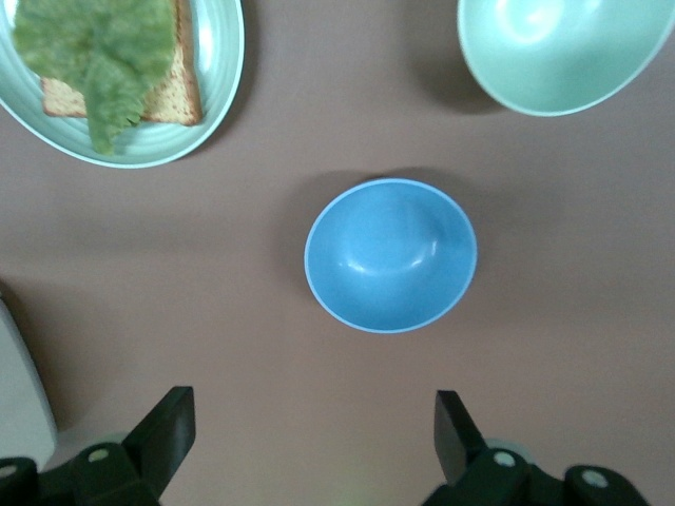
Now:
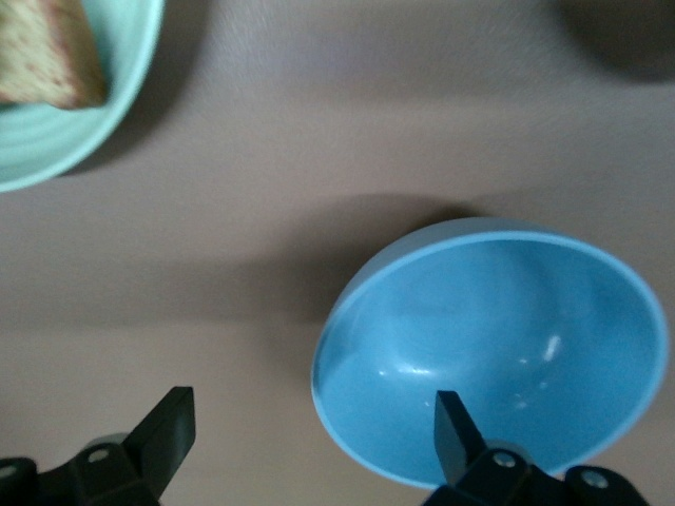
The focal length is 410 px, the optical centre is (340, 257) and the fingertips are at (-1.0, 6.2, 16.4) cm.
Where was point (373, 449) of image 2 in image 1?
[338, 307]
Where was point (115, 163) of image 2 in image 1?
[200, 155]
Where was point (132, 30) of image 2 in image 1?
[219, 89]
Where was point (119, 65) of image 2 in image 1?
[211, 105]
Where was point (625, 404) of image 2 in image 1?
[459, 283]
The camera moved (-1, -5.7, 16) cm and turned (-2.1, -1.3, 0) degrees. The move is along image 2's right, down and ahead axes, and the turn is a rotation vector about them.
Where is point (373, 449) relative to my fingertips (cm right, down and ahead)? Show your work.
Match in image 1: (338, 307)
Lens distortion: small
With the camera's turn undone = (338, 307) rotated by (2.1, 1.3, 0) degrees = (347, 292)
Shift in y = 292 - 449 = -157 px
Pixels from centre = 292 - 257 = 35 px
Depth = (focal length * move down - pixels from centre * move ahead) / shift = (410 * (-5.7) - 35 * 16) / (-157) = (-2337 - 560) / (-157) = -2897 / (-157) = 18.5 cm
Right of the camera = (x - centre x) * depth / focal length = (373 - 340) * 18.5 / 410 = 1.5 cm
Down from the camera = (y - centre y) * depth / focal length = (449 - 257) * 18.5 / 410 = 8.7 cm
Offset = (right, down, depth) - fingertips = (1.5, 8.7, 18.5) - (-1.0, 6.2, 16.4) = (2.5, 2.5, 2.1) cm
If I closed now, would that point be between the fingertips? no
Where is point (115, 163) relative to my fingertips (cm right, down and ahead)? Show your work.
Match in image 1: (200, 155)
Lens distortion: small
With the camera's turn undone = (200, 155) rotated by (2.1, 1.3, 0) degrees = (209, 140)
Shift in x = 209 - 115 = 94 px
Pixels from centre = 209 - 340 = -131 px
Depth = (focal length * move right - pixels from centre * move ahead) / shift = (410 * (-1) - (-131) * 16) / 94 = (-410 - (-2096)) / 94 = 1686 / 94 = 17.9 cm
Right of the camera = (x - centre x) * depth / focal length = (115 - 340) * 17.9 / 410 = -9.8 cm
Down from the camera = (y - centre y) * depth / focal length = (163 - 257) * 17.9 / 410 = -4.1 cm
Offset = (right, down, depth) - fingertips = (-9.8, -4.1, 17.9) - (-1.0, 6.2, 16.4) = (-8.8, -10.3, 1.5) cm
If I closed now, would that point be between the fingertips? no
